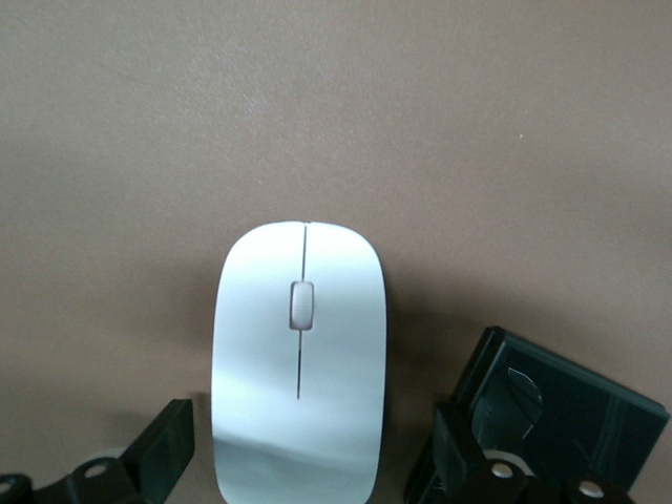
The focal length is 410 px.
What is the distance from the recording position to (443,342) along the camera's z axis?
6.31 inches

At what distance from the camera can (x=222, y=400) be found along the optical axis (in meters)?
0.142

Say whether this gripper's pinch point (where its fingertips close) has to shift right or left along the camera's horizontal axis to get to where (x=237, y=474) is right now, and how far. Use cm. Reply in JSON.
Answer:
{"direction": "left", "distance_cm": 2.6}

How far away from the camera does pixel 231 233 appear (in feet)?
0.498

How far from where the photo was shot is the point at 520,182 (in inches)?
6.05

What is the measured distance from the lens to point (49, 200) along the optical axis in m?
0.147

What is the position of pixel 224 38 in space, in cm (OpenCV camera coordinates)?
(-4.1, -7.7, 14.3)

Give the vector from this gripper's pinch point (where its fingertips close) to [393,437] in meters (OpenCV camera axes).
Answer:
(0.032, 0.011, 0.000)

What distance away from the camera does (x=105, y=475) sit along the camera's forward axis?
0.104m

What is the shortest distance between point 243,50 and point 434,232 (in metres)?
0.096

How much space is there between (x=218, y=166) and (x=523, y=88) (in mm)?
116

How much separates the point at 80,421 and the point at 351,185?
139 millimetres

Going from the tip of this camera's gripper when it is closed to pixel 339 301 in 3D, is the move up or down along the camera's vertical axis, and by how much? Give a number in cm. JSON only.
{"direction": "up", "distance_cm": 4.7}

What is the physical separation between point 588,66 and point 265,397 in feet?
0.554

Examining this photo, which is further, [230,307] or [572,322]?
[572,322]

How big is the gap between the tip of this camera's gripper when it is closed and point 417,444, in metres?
0.045

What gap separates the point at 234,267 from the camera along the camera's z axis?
0.141 m

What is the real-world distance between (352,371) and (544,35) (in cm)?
14.0

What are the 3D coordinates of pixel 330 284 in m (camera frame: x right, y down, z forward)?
(-0.003, 0.009, 0.141)

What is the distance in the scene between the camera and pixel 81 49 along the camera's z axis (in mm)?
141

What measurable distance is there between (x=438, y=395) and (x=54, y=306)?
152 millimetres

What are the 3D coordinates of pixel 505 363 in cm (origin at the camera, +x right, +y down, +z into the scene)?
(6.1, 3.9, 14.9)

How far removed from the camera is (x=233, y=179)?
0.149 meters
